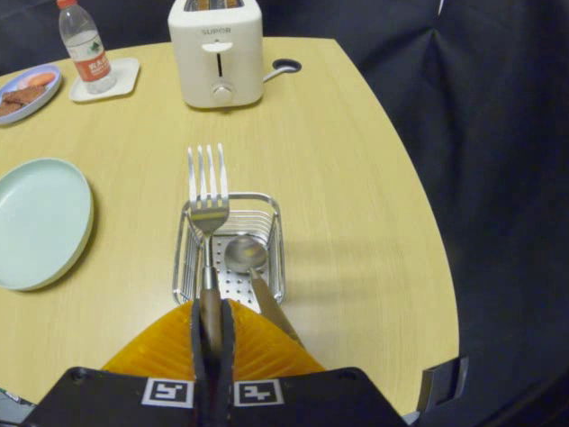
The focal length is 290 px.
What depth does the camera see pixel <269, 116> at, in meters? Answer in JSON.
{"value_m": 0.407}
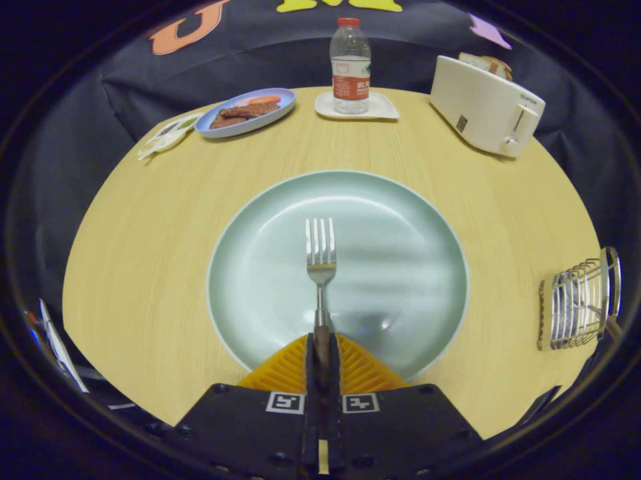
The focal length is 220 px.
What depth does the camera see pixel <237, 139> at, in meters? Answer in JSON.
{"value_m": 0.306}
